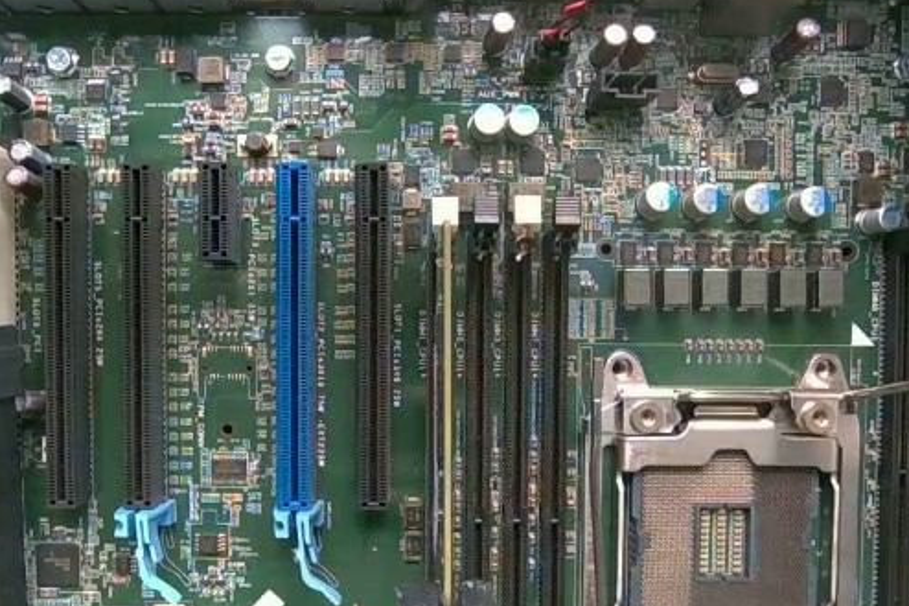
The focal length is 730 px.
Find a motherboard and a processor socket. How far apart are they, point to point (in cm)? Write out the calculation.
Motherboard: at (243, 454), depth: about 19.7 cm
Processor socket: at (727, 533), depth: about 19.6 cm
Offset across the image: about 13.3 cm
Depth offset = 19.7 - 19.6 = 0.1 cm
Straight-line distance = sqrt(offset across the image^2 + depth offset^2) = sqrt(13.3^2 + 0.1^2) = 13.3 cm
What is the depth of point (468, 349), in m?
0.195
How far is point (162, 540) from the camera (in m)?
0.198
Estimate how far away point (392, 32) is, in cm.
19.4
